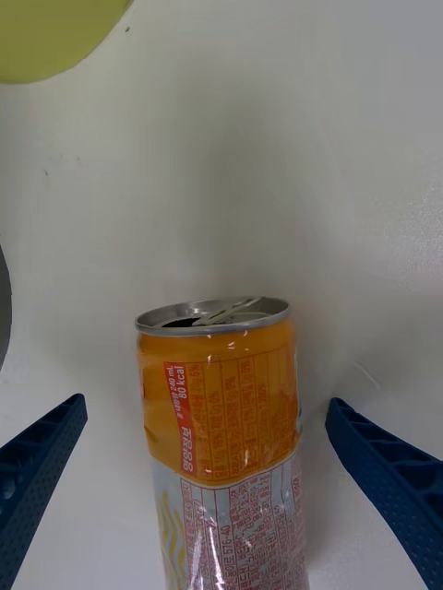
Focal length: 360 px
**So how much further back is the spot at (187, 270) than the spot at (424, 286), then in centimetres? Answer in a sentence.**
The spot at (187, 270) sits 3.2 centimetres further back.

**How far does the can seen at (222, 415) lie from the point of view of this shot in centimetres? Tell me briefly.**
Looks like 9.9 centimetres.

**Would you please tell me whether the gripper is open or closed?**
It is open.

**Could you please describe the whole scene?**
An opened drink can, orange at the top and pale below with printed labelling, is on a plain whitish surface between two dark blue gripper fingers. Part of a yellow-green item shows at the top left corner, and the edge of something dark shows at the left side.

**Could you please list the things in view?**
Drink can, gripper fingers, yellow-green item, dark edge, whitish surface.

